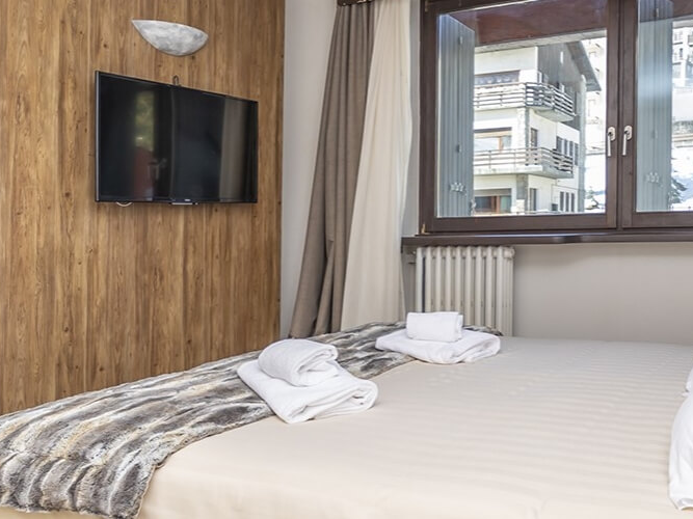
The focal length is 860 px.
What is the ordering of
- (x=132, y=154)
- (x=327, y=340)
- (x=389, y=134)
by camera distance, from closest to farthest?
1. (x=327, y=340)
2. (x=132, y=154)
3. (x=389, y=134)

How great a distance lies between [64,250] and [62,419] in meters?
1.72

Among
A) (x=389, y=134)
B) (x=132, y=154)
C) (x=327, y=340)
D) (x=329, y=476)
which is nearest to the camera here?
(x=329, y=476)

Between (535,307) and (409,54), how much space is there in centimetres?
133

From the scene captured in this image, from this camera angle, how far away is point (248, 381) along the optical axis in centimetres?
198

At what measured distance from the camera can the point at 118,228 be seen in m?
3.53

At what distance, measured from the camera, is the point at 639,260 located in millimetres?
3677

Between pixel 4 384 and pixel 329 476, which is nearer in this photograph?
pixel 329 476

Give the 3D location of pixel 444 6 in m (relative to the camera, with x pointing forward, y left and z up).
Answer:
(4.14, -0.47, 1.22)

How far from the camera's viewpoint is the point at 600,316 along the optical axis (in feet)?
12.4

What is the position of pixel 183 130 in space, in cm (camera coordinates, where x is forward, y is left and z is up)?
(367, 69, 55)

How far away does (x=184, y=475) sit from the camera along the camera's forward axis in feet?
4.81

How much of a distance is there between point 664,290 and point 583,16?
1.29 metres

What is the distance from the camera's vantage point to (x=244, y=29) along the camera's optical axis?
4.17m

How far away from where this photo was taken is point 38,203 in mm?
3159

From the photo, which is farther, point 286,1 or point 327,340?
point 286,1

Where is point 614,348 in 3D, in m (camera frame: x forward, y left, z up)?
(2.88, -0.90, -0.30)

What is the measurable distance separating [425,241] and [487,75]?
86 cm

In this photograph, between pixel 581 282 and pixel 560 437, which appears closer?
pixel 560 437

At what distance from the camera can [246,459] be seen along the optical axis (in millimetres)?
1477

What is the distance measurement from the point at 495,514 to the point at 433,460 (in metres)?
0.24

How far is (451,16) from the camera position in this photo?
4.18 meters

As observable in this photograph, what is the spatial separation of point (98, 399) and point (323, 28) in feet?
9.81
